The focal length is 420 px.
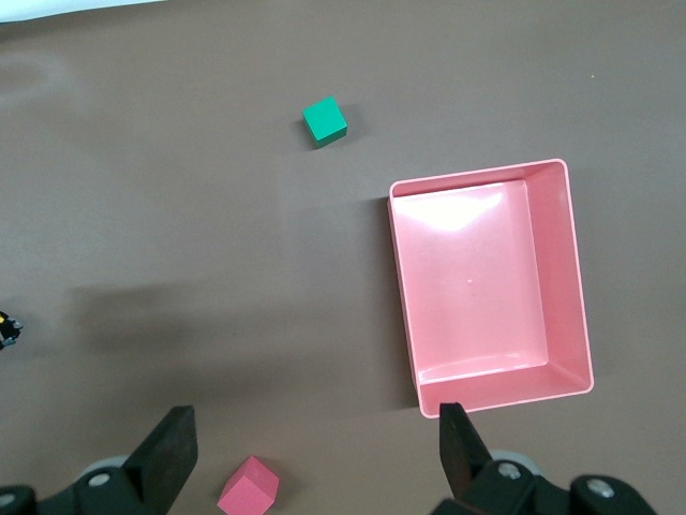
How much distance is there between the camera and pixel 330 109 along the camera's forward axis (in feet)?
1.940

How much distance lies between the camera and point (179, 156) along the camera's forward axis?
63.5 centimetres

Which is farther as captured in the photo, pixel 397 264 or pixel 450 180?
pixel 397 264

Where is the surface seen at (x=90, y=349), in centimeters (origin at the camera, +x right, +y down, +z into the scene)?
(-40.0, 14.1, 64.5)

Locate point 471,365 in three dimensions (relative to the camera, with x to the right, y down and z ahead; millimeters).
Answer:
(199, 169, 658)

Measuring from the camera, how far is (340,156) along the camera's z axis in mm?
641

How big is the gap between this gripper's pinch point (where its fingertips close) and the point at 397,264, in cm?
47.5

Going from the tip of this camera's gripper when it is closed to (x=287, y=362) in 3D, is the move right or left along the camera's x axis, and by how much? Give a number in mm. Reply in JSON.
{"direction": "left", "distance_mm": 80}

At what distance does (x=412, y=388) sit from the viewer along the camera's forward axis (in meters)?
0.659

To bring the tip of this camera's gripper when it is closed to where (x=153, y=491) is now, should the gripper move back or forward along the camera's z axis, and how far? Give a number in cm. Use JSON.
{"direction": "back", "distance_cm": 4.7}

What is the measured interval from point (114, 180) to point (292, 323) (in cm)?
35.2

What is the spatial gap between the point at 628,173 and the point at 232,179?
2.042 feet

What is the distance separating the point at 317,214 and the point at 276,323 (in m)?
0.183

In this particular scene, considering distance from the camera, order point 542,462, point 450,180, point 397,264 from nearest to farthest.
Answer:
1. point 450,180
2. point 397,264
3. point 542,462

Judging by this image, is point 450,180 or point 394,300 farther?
point 394,300

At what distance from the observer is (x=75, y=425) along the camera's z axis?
64.9 cm

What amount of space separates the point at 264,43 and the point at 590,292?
64.1 cm

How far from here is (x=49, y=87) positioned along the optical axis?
0.626 m

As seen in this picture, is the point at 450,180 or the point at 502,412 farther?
the point at 502,412

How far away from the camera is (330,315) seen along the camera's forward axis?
2.136 ft

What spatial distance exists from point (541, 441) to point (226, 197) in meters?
0.635

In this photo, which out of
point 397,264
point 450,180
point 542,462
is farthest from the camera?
point 542,462

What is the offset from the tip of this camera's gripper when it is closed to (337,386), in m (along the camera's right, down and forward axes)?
(-0.003, 0.142, 0.492)

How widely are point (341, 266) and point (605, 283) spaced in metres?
0.421

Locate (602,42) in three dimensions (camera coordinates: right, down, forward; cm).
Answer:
(40.0, -33.7, 63.9)

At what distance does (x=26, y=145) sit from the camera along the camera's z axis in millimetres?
629

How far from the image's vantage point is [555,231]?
599 mm
